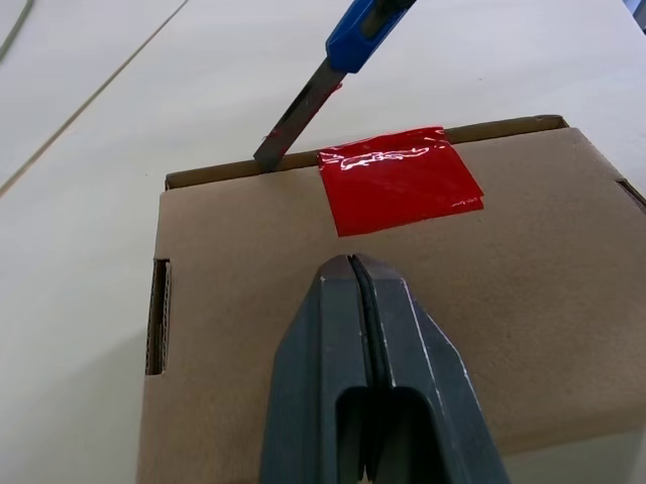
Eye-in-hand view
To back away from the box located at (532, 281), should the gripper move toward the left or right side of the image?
Left

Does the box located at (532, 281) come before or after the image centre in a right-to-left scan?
Before

